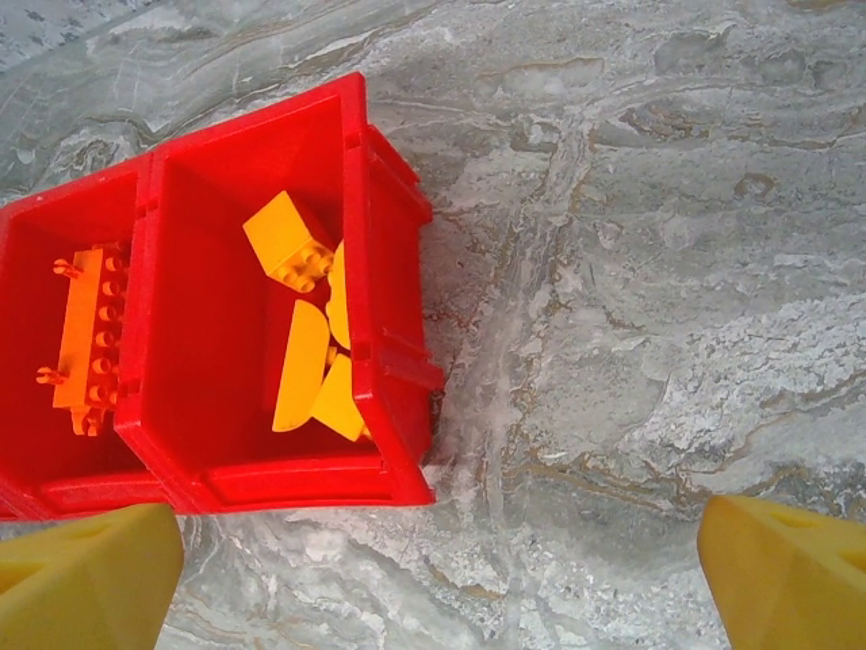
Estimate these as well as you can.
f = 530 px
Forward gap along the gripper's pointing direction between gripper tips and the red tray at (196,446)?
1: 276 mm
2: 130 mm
2
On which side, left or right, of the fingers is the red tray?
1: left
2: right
1
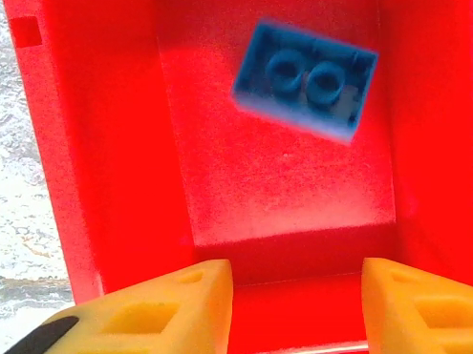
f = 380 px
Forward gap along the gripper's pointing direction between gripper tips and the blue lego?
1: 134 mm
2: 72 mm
2
